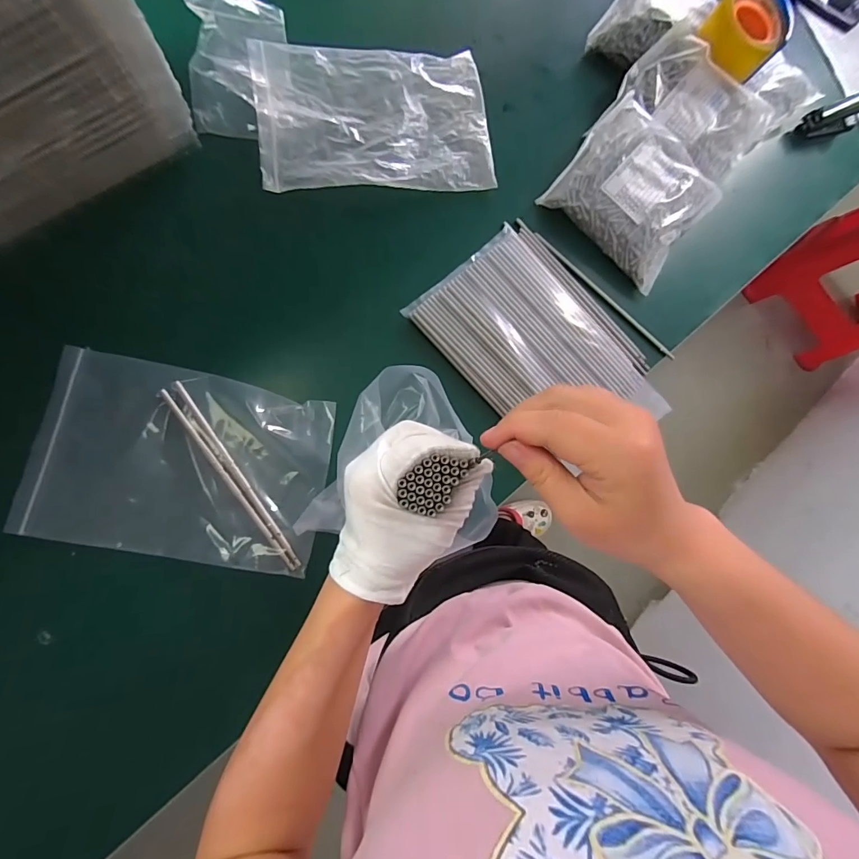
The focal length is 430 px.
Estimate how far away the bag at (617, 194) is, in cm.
58.7
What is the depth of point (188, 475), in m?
0.461
